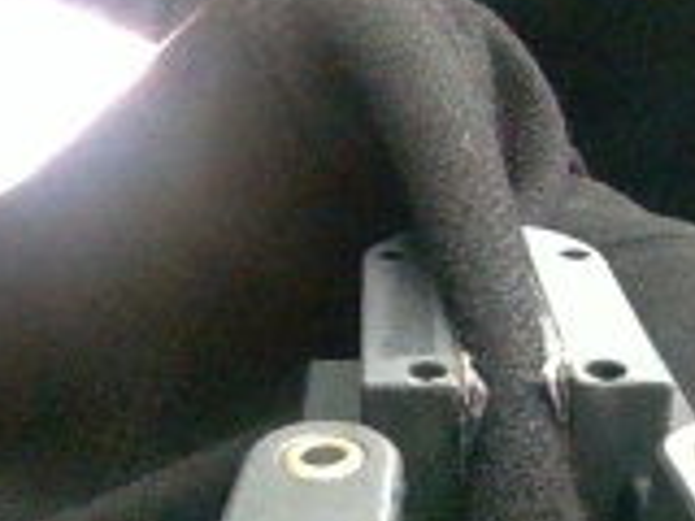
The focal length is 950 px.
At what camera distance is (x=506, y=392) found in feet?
0.277

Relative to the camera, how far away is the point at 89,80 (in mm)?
1778

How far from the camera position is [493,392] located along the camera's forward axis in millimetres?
85

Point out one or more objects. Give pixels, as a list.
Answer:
- cloth (184, 323)

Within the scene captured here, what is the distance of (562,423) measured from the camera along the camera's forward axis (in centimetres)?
8.3

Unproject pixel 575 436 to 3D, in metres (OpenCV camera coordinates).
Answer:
(0.020, 0.016, 0.083)

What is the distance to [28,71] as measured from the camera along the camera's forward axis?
170.1 cm

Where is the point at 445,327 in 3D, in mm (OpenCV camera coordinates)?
(10, 7, 92)

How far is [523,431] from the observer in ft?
0.268

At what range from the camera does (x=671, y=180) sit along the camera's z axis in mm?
1538

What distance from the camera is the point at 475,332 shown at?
8.9 centimetres
